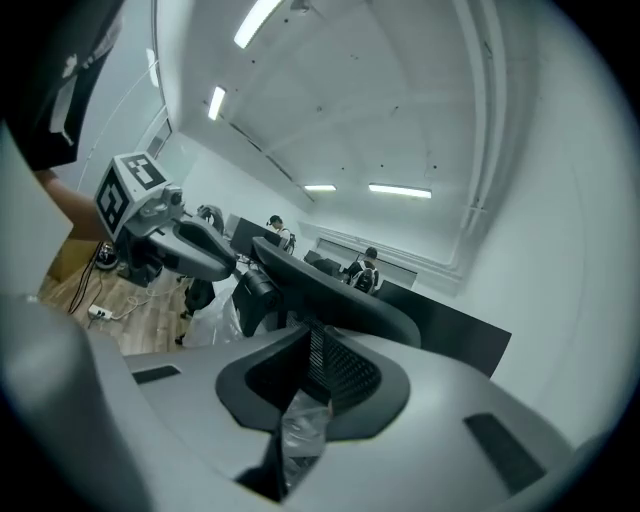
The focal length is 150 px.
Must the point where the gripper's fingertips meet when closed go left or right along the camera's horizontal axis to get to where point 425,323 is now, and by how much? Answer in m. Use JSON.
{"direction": "right", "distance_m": 0.469}

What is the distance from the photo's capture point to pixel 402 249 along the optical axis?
3305mm

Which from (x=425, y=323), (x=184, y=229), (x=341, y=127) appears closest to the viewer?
(x=184, y=229)

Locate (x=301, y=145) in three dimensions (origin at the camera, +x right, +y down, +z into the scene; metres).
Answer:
(-0.492, -2.685, 3.263)

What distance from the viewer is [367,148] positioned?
2550mm

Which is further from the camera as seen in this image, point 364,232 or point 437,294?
point 364,232

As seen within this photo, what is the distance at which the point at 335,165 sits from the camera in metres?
3.523

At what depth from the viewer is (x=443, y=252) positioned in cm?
275.0

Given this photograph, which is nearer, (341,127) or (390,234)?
(341,127)

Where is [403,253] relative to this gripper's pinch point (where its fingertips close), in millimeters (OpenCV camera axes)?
(1933, -59, 3185)

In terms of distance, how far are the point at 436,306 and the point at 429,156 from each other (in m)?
2.711

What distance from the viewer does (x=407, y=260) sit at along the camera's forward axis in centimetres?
330.3

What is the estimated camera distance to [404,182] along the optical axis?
2928 mm

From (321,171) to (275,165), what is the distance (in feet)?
5.433

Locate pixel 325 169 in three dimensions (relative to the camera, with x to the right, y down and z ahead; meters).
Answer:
(0.116, -2.352, 3.895)

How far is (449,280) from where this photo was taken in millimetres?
2792

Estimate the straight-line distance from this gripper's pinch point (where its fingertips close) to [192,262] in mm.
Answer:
144

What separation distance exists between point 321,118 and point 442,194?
2.858 meters

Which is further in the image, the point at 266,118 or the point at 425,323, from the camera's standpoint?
the point at 266,118

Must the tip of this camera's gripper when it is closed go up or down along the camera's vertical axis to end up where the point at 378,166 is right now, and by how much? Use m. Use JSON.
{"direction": "up", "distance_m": 1.941}

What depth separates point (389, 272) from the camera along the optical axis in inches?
151.56

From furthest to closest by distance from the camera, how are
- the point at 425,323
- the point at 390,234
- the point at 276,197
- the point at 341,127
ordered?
the point at 276,197
the point at 390,234
the point at 341,127
the point at 425,323

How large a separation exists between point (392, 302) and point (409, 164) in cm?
292.6

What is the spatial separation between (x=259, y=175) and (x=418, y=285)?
214.08 inches

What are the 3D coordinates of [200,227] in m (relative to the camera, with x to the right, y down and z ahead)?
(-0.169, -0.037, 0.177)

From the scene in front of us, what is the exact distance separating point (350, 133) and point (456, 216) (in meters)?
2.886

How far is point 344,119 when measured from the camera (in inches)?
82.17
